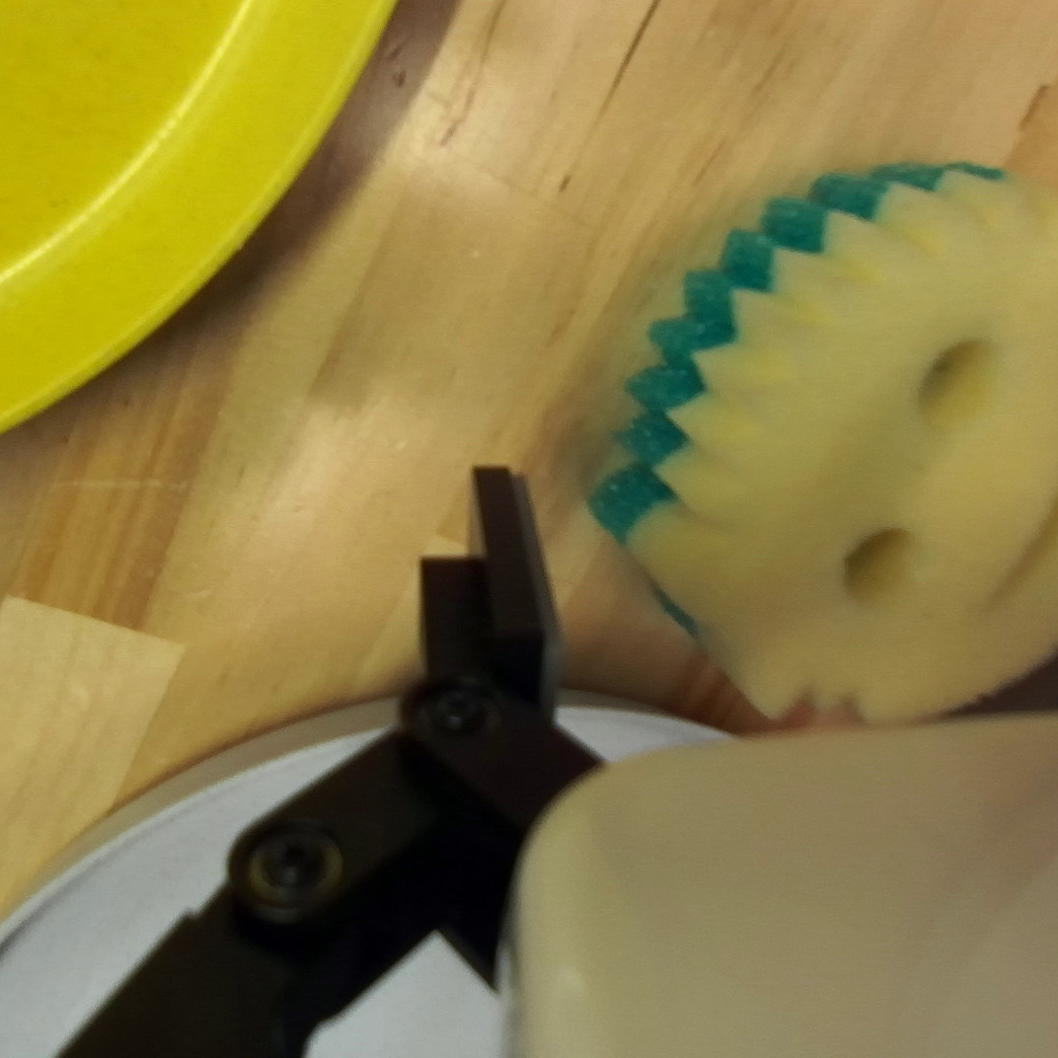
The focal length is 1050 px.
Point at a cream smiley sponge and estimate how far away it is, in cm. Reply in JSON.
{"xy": [924, 394], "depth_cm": 18.1}
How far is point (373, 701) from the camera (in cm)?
21.9
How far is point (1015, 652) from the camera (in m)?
0.203
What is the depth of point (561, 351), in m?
0.196
